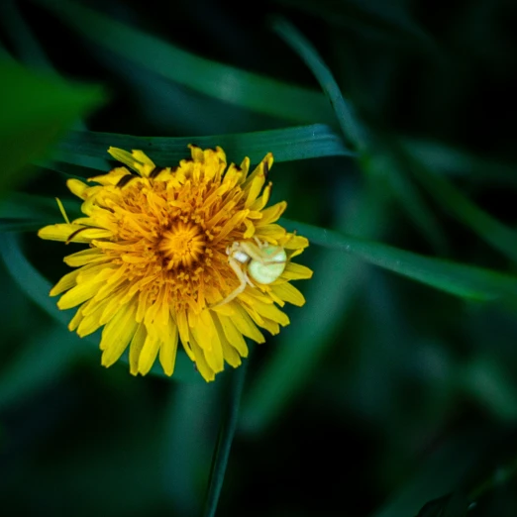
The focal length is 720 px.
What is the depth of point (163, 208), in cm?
9.9
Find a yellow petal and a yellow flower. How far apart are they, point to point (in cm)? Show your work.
Yellow petal: at (71, 230), depth ≈ 9.8 cm
Yellow flower: at (179, 261), depth ≈ 10.0 cm
Difference in the image plane ≈ 1.5 cm
Depth difference = 10.0 − 9.8 = 0.2 cm
Total distance = √(difference in the image plane² + depth difference²) = √(1.5² + 0.2²) = 1.5 cm
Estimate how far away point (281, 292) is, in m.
0.099
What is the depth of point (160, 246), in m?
0.100
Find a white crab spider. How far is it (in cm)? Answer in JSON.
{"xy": [255, 264], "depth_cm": 9.3}
